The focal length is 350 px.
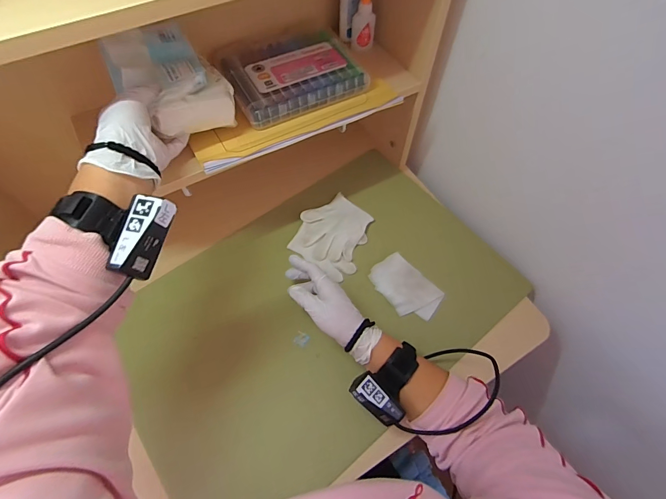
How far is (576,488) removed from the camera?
30.0cm

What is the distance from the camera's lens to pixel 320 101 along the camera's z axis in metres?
0.482

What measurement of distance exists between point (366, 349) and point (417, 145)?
1.372 feet

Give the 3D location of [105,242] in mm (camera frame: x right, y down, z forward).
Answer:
(-190, -6, 289)

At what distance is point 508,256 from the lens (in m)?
0.678

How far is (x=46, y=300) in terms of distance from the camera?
246 mm

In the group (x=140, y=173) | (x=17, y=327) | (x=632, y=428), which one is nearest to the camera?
(x=17, y=327)

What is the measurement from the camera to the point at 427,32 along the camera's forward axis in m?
0.482

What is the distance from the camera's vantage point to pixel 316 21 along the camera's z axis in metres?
0.551

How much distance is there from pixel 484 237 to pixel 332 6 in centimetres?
50.6

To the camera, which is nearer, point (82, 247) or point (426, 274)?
point (82, 247)

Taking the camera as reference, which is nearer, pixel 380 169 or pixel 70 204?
pixel 70 204

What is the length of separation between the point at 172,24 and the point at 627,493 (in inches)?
39.57

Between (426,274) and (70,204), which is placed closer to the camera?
(70,204)

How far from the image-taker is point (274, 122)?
0.475 meters

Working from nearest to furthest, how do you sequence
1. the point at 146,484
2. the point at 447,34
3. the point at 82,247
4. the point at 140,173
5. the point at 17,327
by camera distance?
1. the point at 17,327
2. the point at 82,247
3. the point at 140,173
4. the point at 146,484
5. the point at 447,34

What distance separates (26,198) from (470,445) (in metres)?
0.700

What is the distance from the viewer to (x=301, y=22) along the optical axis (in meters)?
0.551

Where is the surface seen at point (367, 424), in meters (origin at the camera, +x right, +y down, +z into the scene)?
(0.047, 0.243, 0.480)

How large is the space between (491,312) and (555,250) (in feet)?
0.504

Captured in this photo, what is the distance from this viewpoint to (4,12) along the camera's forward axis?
0.891 feet

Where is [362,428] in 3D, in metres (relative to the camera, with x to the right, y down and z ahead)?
(0.040, 0.248, 0.479)
